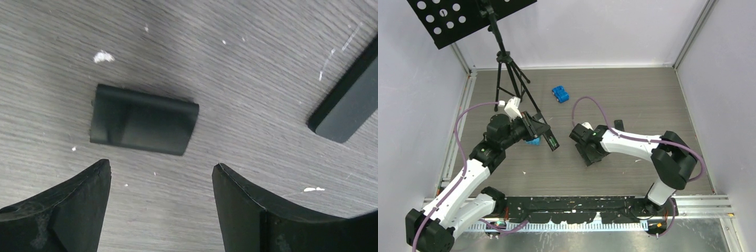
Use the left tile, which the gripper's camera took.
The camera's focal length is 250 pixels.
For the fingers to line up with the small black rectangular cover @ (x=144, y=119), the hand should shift 0.4 inches left.
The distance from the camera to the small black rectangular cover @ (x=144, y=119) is 5.9 inches.
